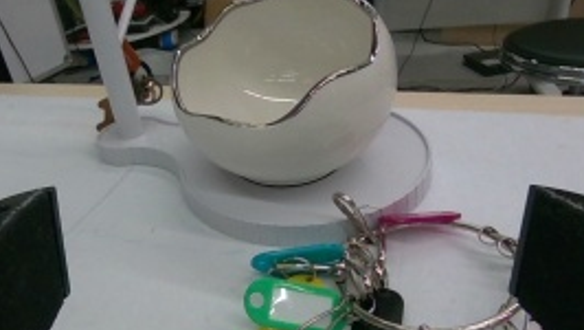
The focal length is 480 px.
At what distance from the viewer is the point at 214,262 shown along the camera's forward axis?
0.260 metres

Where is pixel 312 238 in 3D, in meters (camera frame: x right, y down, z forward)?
(0.011, 0.041, 0.265)

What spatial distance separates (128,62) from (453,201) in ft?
0.856

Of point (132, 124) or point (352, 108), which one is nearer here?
point (352, 108)

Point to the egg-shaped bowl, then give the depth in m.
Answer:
[282, 78], 0.337 m

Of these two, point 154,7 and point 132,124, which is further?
point 154,7

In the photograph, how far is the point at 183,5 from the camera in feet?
10.523

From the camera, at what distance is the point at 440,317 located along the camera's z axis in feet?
0.727

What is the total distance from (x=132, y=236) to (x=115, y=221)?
0.077 feet

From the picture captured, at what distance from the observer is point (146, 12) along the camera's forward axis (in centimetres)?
291.9

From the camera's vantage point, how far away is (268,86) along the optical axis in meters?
0.337

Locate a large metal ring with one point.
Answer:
(477,287)

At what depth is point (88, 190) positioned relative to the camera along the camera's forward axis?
0.333 metres

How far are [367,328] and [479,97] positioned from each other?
1.048ft

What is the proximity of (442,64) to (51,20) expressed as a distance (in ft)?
6.598

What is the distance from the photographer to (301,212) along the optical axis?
27.3 centimetres

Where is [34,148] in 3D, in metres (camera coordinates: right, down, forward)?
(-0.228, -0.015, 0.399)

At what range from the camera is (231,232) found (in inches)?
10.91

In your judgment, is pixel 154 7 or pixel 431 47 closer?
pixel 431 47
